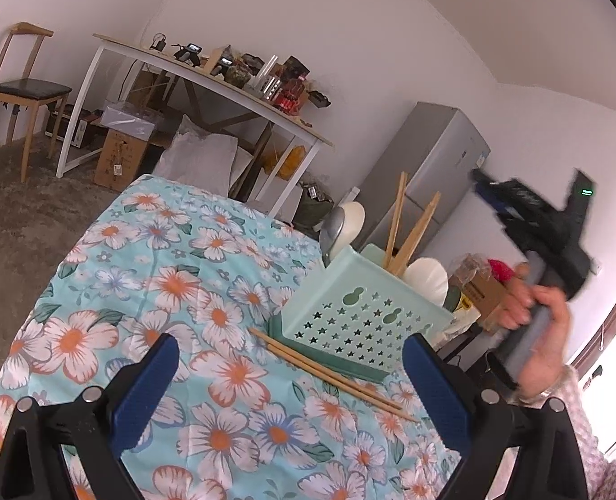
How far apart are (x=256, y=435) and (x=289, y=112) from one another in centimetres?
156.0

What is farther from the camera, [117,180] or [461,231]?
[461,231]

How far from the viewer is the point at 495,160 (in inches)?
79.59

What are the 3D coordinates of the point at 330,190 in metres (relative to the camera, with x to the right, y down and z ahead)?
(0.204, -0.535, 2.462)

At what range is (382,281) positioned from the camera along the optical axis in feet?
0.83

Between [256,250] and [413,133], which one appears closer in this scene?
[256,250]

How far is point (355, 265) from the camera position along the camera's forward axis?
240 mm

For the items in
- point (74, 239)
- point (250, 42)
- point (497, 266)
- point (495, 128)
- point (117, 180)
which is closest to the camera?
point (74, 239)

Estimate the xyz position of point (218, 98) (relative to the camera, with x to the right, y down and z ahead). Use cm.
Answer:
(-63.9, -113.0, 175.0)

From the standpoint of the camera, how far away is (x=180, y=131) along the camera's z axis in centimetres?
133.6

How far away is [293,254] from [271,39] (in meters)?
2.13

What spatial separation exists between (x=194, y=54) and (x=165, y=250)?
143.6 cm

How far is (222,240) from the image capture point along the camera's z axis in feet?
1.17

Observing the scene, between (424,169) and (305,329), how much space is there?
201.9 centimetres

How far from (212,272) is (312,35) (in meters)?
2.32

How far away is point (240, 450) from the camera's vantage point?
0.513 ft

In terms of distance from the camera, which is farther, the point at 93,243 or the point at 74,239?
the point at 74,239

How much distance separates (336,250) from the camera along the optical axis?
0.904 feet

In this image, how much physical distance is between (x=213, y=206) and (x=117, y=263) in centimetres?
21.6

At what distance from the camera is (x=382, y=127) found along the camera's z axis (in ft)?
7.49

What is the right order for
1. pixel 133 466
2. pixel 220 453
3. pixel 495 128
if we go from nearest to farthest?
1. pixel 133 466
2. pixel 220 453
3. pixel 495 128

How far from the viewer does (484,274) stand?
1.50m

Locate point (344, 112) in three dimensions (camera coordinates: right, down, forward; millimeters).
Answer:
(325, -1177, 2155)
